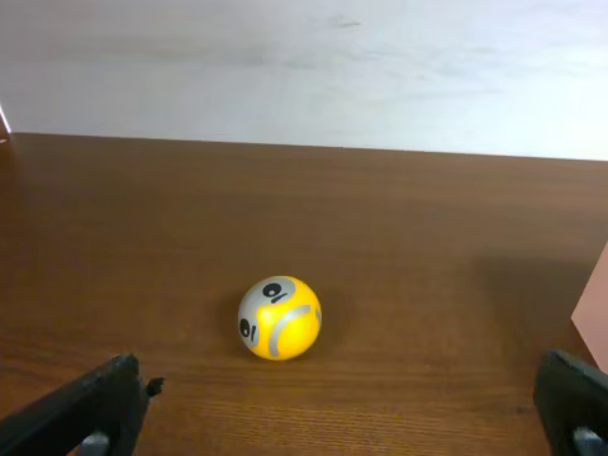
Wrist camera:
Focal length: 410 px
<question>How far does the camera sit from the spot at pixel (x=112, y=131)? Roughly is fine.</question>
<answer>It's 67 centimeters away.</answer>
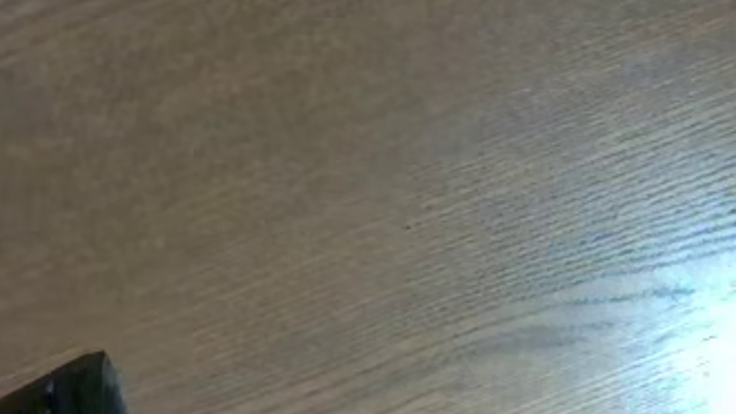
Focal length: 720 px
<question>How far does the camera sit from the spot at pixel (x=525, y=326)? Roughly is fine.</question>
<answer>It's 27 centimeters away.</answer>
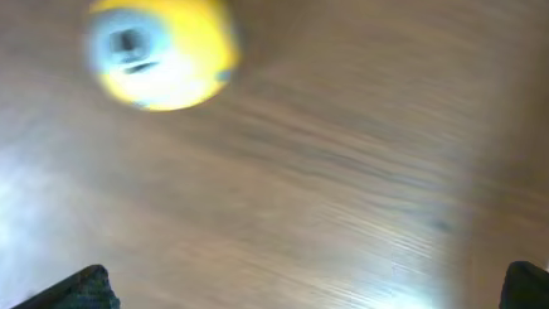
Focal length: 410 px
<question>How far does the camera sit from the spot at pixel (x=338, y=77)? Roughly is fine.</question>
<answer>It's 21 centimeters away.</answer>
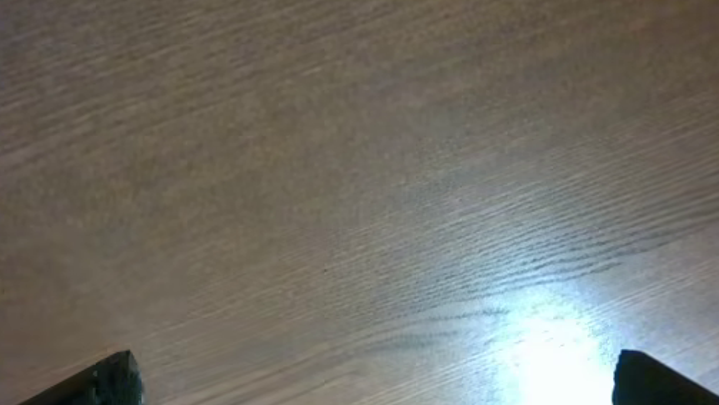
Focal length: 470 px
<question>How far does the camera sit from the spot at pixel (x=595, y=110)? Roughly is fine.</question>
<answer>It's 26 centimeters away.</answer>
